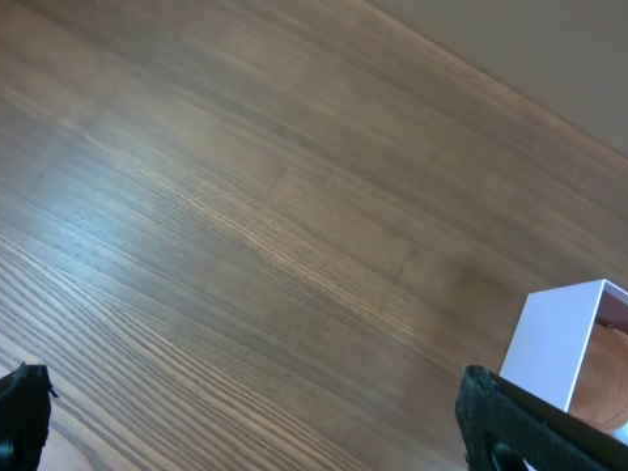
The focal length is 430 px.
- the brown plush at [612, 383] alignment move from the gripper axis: right by 31 cm and down by 21 cm
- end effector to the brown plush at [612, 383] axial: 21 cm
